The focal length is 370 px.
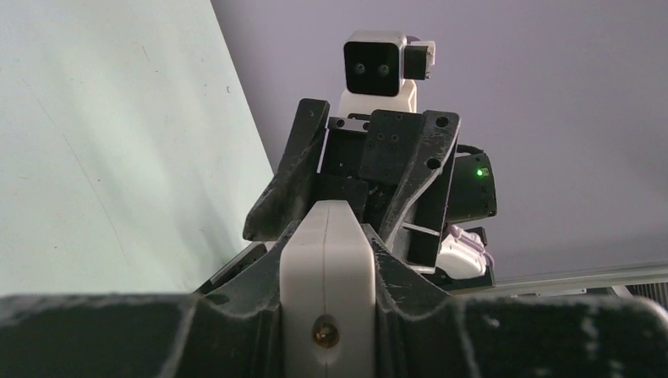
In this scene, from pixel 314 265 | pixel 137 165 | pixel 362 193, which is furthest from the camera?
pixel 137 165

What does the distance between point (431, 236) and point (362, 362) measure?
0.163m

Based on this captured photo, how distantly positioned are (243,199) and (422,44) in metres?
0.579

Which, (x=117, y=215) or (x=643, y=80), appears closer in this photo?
(x=117, y=215)

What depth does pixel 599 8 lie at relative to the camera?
642 millimetres

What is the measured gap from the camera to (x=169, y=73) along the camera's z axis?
2.121ft

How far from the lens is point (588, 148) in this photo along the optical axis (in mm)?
721

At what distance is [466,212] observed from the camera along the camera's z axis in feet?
1.000

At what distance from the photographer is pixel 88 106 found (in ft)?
1.627

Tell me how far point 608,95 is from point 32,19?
0.933m

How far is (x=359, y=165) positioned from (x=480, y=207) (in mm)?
115

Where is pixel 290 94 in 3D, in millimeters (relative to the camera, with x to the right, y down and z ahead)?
(-104, -227, 869)

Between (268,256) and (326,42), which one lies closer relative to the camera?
(268,256)

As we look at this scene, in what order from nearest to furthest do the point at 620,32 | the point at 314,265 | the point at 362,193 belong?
the point at 314,265 → the point at 362,193 → the point at 620,32

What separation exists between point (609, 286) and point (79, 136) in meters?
1.005

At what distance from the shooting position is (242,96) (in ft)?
2.757

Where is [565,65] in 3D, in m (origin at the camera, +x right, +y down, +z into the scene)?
(0.445, -0.238, 0.687)

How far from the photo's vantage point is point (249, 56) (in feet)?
2.836

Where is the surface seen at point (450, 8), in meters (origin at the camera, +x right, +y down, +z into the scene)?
(0.232, -0.360, 0.716)

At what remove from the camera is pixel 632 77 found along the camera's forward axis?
26.02 inches

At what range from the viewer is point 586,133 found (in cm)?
71.4

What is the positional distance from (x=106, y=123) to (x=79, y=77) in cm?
6.8

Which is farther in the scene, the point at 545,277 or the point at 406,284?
the point at 545,277
